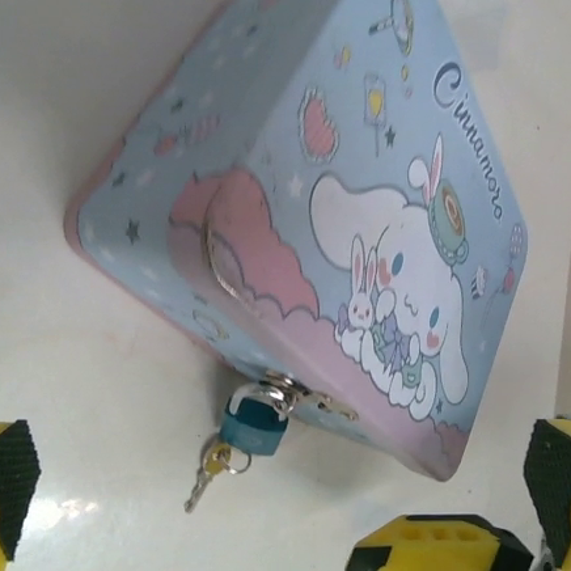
Question: Gripper aimed at the light blue cartoon tin box at (373, 204), within 15 mm?
Answer: No.

Question: What's the depth to the key at (198, 487)?
Answer: ~211 mm.

Question: Along the tool's pointing axis, how far past the tip is the padlock at (254, 428)?
Answer: ~83 mm.

Question: how far till the fingertips are even with the light blue cartoon tin box at (373, 204)
Answer: ~77 mm.

Question: What is the lateral distance, with direction, from the gripper tips to the key at (198, 487)?
Answer: Left by 31 mm.

